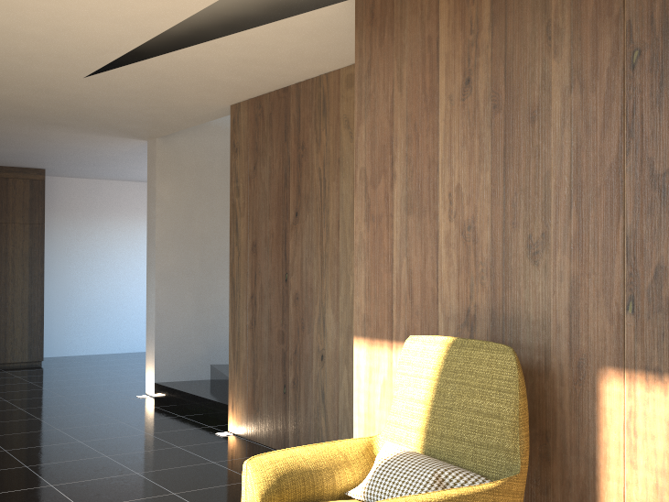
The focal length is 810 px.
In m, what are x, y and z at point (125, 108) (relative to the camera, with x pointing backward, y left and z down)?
(-6.78, 1.76, -1.20)

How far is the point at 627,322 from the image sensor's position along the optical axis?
9.10 ft

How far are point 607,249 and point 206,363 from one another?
631 cm

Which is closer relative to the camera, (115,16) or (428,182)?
(428,182)

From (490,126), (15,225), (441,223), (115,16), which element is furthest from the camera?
(15,225)

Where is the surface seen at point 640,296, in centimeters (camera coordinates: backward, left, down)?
(-274, -101, 15)

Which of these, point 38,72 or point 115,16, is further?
point 38,72

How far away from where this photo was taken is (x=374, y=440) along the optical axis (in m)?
3.31

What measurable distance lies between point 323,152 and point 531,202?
8.75ft

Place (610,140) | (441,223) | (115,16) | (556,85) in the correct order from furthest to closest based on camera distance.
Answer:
(115,16), (441,223), (556,85), (610,140)

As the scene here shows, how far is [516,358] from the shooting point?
9.42 feet

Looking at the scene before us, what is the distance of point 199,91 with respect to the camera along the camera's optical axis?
6125mm

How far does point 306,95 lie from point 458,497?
12.5 ft

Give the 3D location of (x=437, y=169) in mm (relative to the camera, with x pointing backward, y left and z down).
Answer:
(-3519, -438, -352)

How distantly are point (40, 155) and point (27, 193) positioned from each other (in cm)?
142

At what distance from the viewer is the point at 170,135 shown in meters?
8.44

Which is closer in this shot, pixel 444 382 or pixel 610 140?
pixel 610 140

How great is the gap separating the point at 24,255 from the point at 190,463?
6292 mm

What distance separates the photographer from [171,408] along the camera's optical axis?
25.3 ft

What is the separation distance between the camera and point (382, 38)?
3.83 metres

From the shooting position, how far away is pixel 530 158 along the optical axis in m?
3.11

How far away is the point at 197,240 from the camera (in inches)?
337

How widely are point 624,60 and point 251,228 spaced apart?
3950mm
